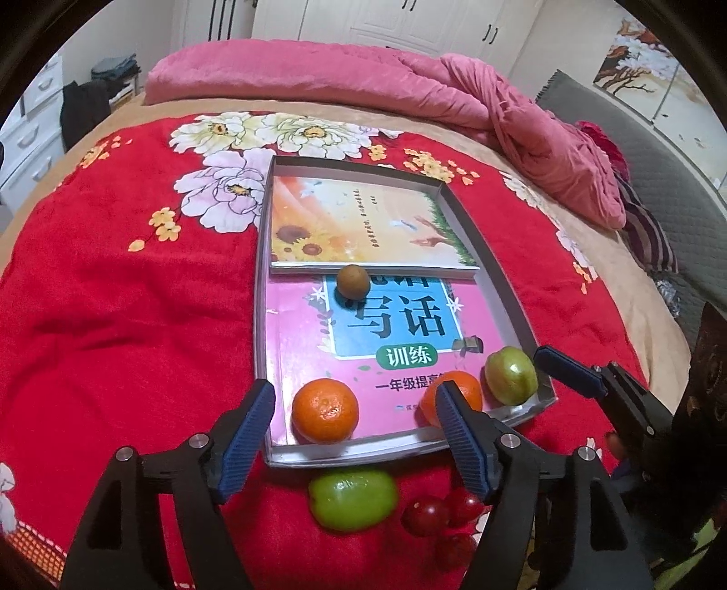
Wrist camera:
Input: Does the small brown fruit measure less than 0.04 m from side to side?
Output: Yep
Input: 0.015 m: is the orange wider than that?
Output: Yep
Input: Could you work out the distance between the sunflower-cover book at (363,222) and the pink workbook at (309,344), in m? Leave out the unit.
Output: 0.141
